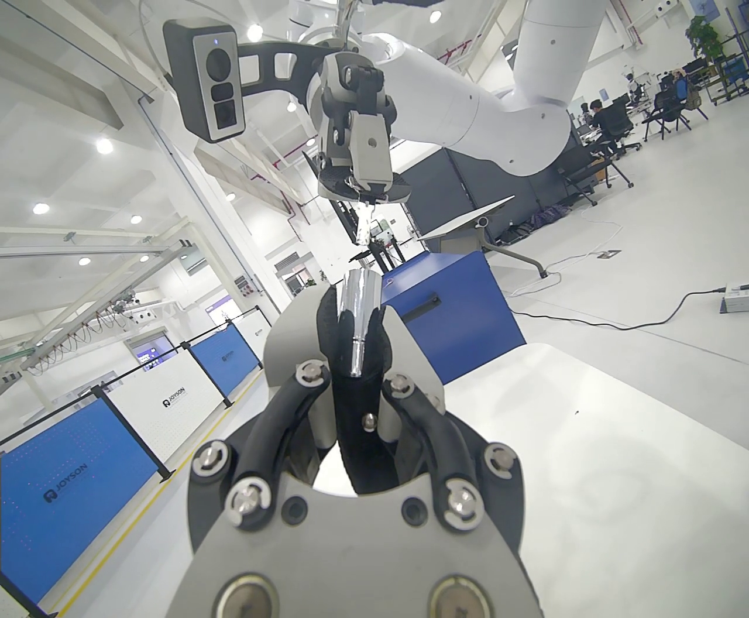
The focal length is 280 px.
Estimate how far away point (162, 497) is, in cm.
243.2
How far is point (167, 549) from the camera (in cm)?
163.9
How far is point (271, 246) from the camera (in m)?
7.36
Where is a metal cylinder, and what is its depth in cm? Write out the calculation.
Location: (360, 297)
Edge pixels: (353, 376), (362, 269)
Apparent size = sqrt((362 - 353)**2 + (376 - 269)**2) = 107 px
Physical size ~ 4.9 cm
Depth = focal length * physical size / apparent size = 280 * 4.9 / 107 = 12.8 cm
